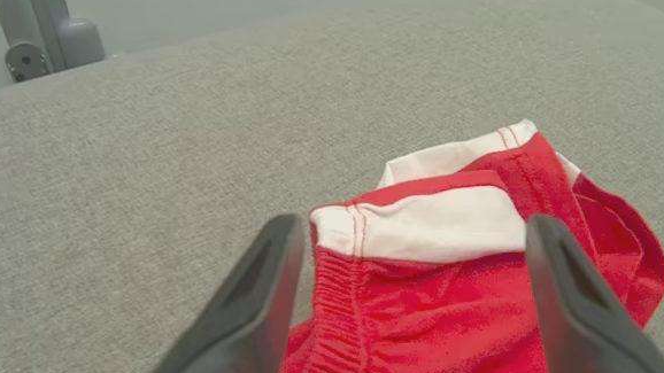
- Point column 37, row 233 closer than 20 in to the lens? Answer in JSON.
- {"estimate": true}
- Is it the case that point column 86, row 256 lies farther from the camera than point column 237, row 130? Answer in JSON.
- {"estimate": false}
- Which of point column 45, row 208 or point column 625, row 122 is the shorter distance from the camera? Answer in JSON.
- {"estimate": "point column 45, row 208"}
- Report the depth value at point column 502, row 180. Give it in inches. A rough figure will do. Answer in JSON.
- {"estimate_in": 9}
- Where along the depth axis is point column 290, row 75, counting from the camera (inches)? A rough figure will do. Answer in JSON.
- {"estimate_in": 15}
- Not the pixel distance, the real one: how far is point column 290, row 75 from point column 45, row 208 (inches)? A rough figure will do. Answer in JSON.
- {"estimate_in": 7}
